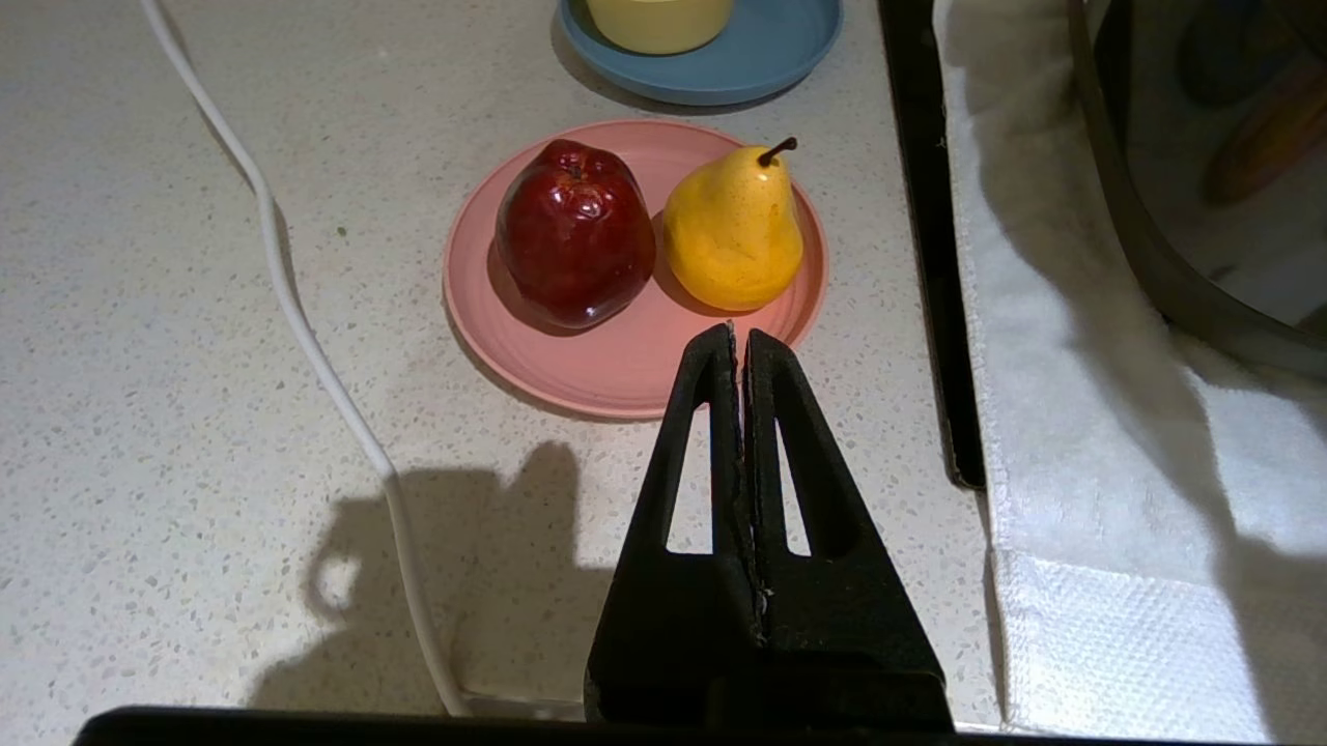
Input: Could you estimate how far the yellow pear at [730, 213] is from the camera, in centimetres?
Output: 30.2 centimetres
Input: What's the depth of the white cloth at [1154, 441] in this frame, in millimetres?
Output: 319 millimetres
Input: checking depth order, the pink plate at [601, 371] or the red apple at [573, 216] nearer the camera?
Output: the red apple
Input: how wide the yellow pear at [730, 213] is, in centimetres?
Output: 6.3 centimetres
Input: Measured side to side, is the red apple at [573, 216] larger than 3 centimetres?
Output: yes
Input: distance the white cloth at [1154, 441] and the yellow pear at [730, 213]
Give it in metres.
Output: 0.229 metres
